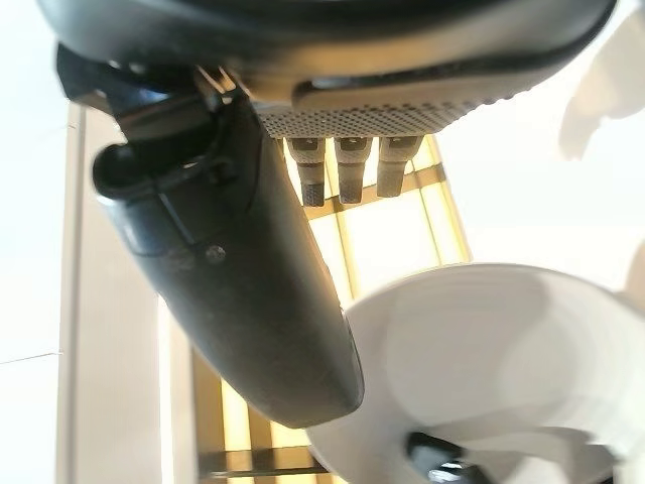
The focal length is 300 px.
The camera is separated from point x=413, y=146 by 12.2 centimeters.
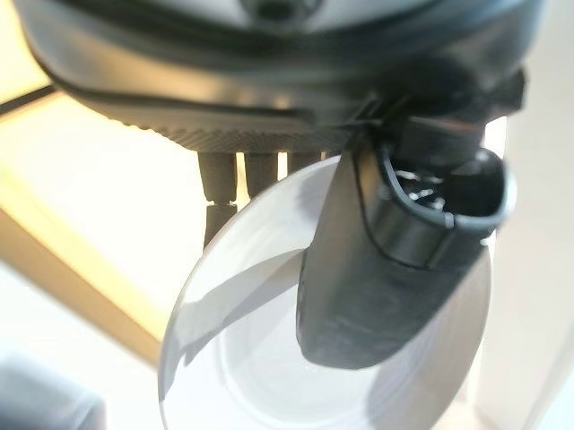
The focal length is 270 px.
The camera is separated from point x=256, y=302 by 11.7 centimeters.
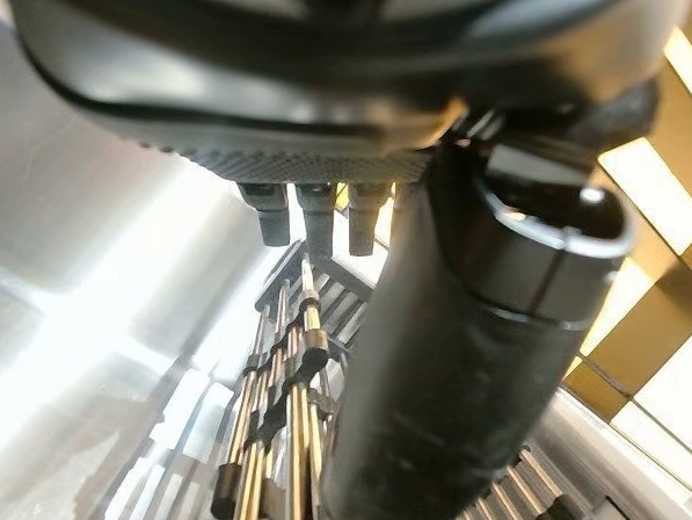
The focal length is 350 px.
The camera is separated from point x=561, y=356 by 5.6 centimeters.
